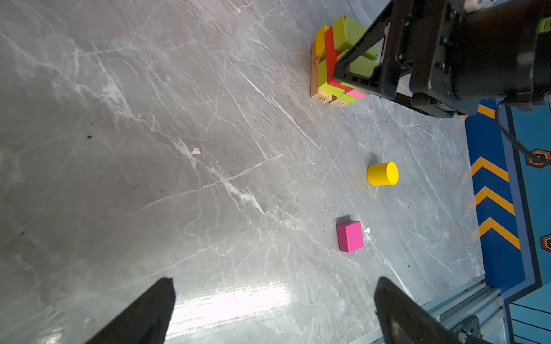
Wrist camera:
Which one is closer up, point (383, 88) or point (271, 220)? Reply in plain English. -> Depth-wise, of point (383, 88) and point (271, 220), the nearer is point (383, 88).
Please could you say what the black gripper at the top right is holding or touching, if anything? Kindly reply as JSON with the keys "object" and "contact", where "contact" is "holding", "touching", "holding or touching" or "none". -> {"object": "lime-green block", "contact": "holding or touching"}
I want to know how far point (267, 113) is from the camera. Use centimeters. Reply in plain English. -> Measured from the camera, point (267, 113) is 22.7 centimetres away.
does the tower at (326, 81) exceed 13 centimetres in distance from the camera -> yes
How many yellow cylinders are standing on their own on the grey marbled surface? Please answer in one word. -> One
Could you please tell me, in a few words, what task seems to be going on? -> Stacking or building with coloured blocks
